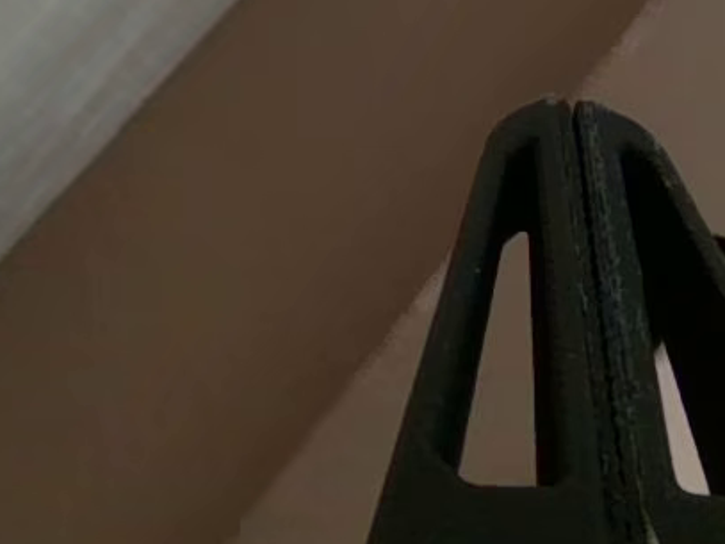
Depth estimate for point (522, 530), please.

7.9 centimetres.

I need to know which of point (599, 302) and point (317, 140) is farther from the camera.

Point (317, 140).

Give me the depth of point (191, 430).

25.8 centimetres.

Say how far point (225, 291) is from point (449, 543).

19.1 centimetres.

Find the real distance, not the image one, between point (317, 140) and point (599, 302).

17.6 centimetres.

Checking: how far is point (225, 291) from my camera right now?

26.6 centimetres.

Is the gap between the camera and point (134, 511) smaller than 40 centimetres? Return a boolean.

True

